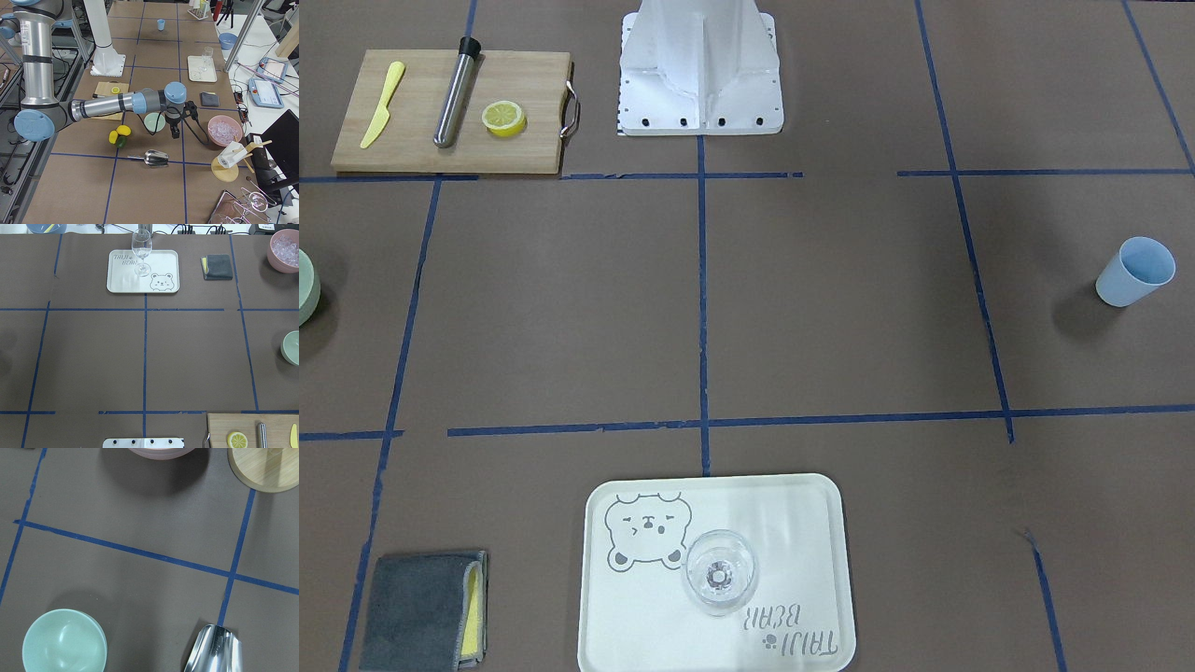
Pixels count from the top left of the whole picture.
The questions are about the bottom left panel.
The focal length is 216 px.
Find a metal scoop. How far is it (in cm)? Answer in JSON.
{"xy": [215, 653], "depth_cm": 35.2}
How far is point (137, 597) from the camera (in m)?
0.387
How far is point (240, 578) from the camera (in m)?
0.375
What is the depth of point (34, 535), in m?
0.410
